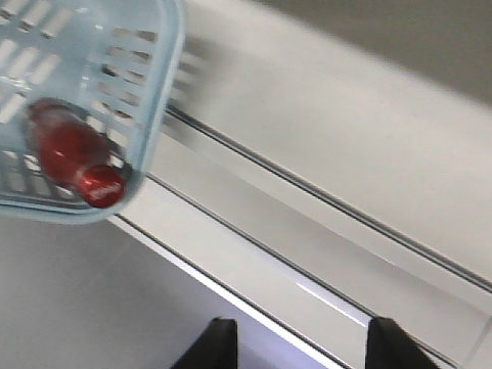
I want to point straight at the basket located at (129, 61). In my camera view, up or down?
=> up
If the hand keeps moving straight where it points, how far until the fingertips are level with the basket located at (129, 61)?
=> about 33.5 cm
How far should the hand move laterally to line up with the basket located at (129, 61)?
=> 13.8 cm left
